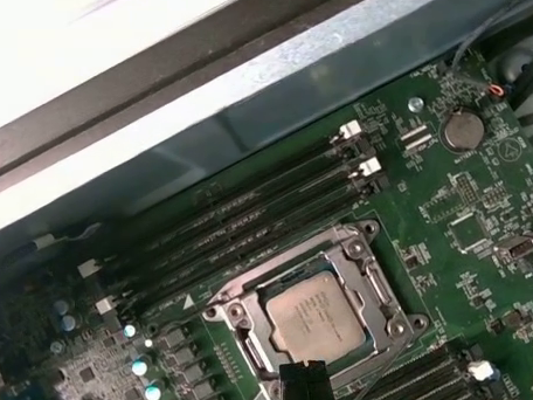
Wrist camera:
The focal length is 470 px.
required jaw opening for the cpu = 44 mm
camera-to-cpu distance = 235 mm
